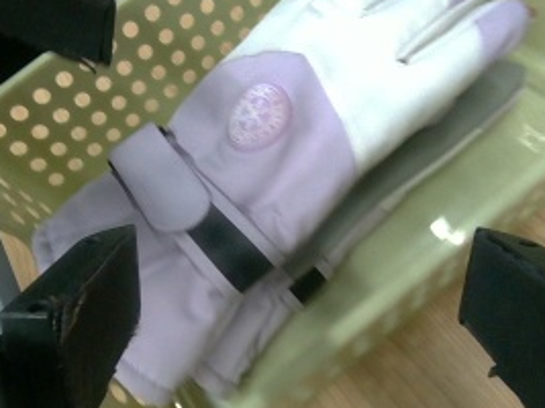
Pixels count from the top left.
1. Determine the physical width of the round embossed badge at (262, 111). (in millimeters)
29 millimeters.
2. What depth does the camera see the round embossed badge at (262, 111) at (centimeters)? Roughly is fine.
18 centimeters.
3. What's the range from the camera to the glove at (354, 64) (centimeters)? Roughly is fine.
18 centimeters.
